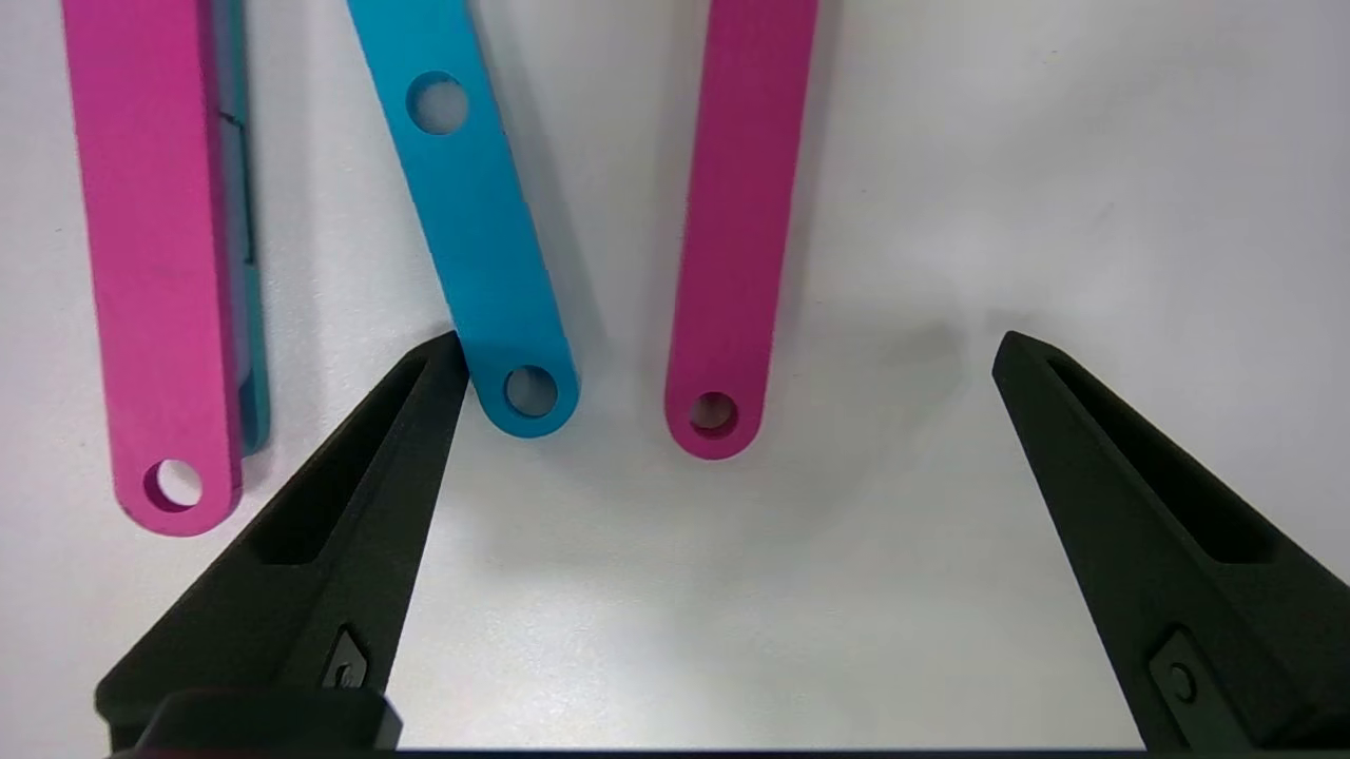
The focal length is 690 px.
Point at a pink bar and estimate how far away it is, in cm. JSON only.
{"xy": [138, 40], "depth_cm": 10.3}
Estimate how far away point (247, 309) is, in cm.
12.0
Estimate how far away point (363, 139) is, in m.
0.12
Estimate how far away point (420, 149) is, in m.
0.11
